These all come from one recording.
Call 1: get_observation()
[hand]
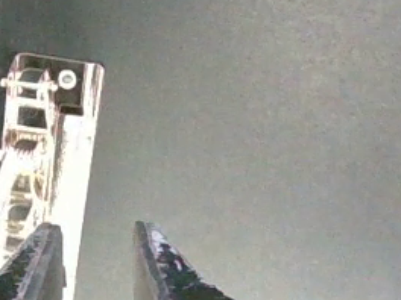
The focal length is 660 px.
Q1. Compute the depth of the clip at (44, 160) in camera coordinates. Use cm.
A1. 20.8 cm

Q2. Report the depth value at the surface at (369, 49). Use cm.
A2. 21.0 cm

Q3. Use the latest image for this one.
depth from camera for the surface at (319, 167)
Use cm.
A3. 22.3 cm

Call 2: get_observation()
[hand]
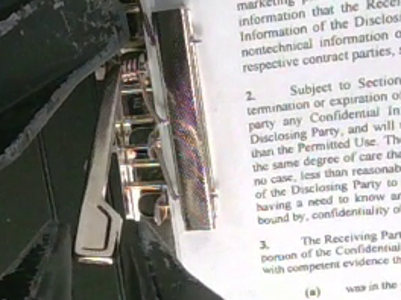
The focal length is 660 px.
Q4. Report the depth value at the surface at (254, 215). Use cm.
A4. 20.8 cm

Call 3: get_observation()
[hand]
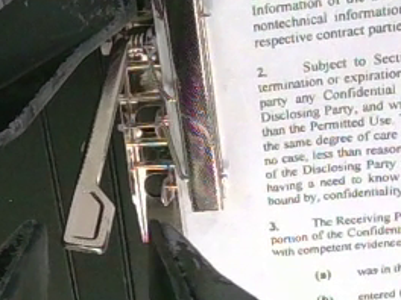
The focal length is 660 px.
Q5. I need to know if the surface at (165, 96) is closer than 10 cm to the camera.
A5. Nope

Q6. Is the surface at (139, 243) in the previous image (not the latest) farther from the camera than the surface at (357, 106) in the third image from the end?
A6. Nope

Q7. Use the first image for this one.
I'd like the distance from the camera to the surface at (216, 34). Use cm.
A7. 20.4 cm

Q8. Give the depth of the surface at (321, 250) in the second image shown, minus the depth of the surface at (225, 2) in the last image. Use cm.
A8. 2.9 cm

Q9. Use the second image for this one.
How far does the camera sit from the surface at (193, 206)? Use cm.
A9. 20.7 cm

